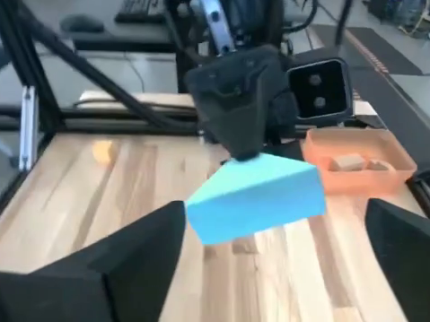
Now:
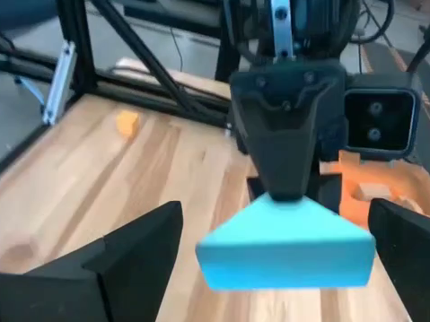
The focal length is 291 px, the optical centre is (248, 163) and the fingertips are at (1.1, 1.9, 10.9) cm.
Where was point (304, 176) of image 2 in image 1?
[257, 136]
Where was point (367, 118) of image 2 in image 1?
[311, 90]
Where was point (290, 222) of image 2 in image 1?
[255, 172]
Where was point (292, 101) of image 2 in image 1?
[241, 86]
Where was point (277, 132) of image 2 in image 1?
[231, 111]
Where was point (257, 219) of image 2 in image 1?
[228, 176]
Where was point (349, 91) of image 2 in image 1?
[291, 69]
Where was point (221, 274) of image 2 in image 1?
[209, 227]
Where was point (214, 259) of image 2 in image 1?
[200, 214]
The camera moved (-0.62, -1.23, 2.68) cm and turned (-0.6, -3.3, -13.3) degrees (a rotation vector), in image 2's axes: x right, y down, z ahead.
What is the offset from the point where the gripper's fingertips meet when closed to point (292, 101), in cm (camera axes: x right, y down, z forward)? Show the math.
Same point in image 1: (241, 86)
Lens distortion: small
Corrected for the turn = (241, 86) rotated by (0.6, 3.3, 13.3) degrees = (276, 85)
Parallax in x = 276 - 292 = -16 px
Pixels from centre = 276 - 248 = 28 px
Depth = (focal length * move right - pixels from centre * move ahead) / parallax = (291 * (-0.62) - 28 * 2.68) / (-16) = (-180.42 - 75.04) / (-16) = -255.46 / (-16) = 16.0 cm
Right of the camera = (x - centre x) * depth / focal length = (292 - 248) * 16.0 / 291 = 2.4 cm
Down from the camera = (y - centre y) * depth / focal length = (101 - 163) * 16.0 / 291 = -3.4 cm
From the fingertips = (right, down, depth) - fingertips = (2.4, -3.4, 16.0) - (1.1, 1.9, 10.9) = (1.3, -5.3, 5.1) cm
Between the fingers? no
